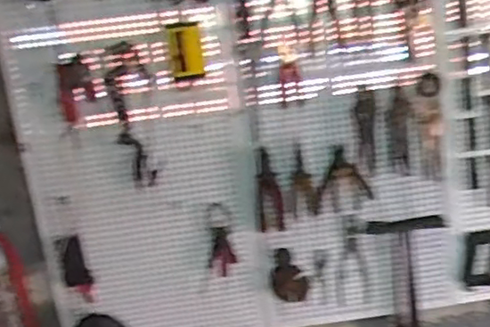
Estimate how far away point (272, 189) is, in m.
1.497
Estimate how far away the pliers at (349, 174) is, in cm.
150.5
